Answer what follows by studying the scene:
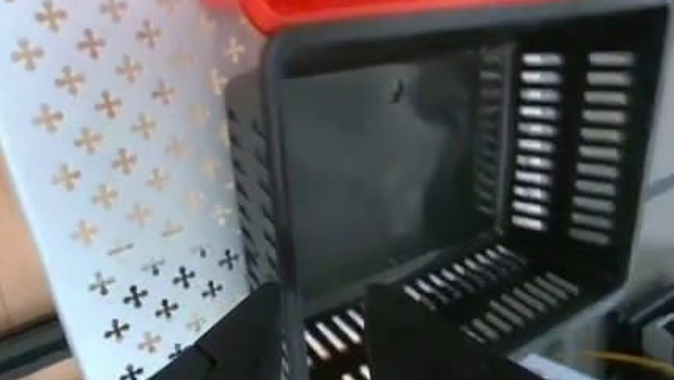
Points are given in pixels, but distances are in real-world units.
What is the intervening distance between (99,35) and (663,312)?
272.9cm

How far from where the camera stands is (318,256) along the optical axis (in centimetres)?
18.9

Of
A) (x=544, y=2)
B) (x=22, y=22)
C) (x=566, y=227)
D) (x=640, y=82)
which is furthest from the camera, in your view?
(x=566, y=227)

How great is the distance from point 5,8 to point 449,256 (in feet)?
0.597

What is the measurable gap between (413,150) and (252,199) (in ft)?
0.284

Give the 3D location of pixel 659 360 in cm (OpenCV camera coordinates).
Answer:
(131.8, 70.3, 219.7)

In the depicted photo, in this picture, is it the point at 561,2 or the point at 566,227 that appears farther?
the point at 566,227

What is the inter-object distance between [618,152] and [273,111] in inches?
5.85

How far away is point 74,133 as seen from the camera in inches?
5.04

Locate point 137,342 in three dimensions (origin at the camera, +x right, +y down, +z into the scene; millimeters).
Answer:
(-60, 46, 147)

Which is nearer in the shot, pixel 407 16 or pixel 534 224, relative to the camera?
pixel 407 16

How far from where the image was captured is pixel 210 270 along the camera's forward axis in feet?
0.515

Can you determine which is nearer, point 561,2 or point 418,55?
point 561,2

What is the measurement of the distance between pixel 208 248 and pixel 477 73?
132mm

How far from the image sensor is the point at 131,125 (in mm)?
136

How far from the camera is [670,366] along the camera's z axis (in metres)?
2.157

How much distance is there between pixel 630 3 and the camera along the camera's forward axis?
171mm

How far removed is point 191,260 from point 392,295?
0.078 meters

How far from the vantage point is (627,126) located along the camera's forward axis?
195 mm

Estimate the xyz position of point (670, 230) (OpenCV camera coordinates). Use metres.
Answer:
(1.550, 0.196, 2.536)

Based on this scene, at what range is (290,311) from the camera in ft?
0.401

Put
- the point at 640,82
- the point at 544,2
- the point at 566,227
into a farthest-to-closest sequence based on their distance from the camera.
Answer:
the point at 566,227 > the point at 640,82 > the point at 544,2

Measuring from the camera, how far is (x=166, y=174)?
0.472 feet
